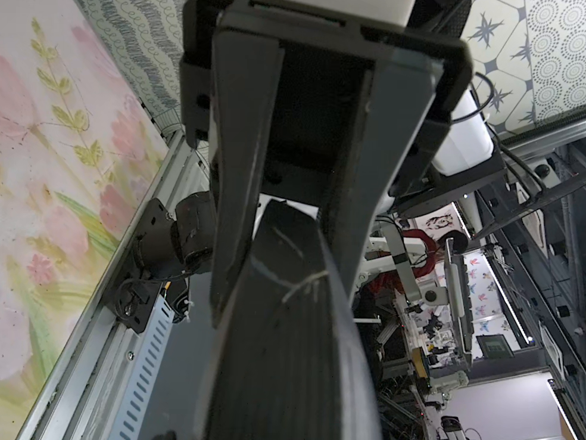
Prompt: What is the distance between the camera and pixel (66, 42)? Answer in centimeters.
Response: 53.2

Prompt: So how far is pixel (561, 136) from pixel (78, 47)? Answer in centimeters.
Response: 81.7

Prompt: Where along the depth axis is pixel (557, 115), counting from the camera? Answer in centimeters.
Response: 76.9

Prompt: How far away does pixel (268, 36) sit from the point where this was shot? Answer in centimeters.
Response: 12.4

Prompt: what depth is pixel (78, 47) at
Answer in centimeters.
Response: 55.2

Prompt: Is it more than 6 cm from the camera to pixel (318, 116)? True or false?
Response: True.

